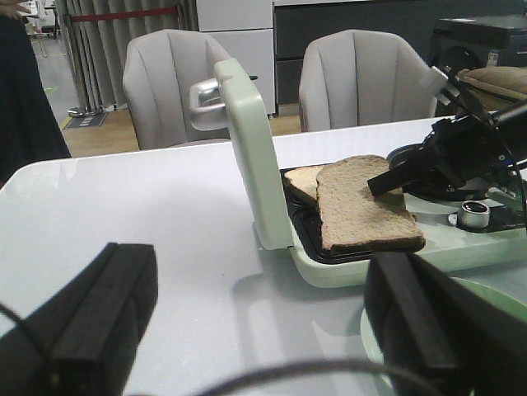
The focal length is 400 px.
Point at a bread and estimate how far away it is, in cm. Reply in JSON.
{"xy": [359, 222], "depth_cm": 46.1}
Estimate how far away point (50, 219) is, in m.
0.658
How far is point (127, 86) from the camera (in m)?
1.520
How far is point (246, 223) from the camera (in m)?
0.618
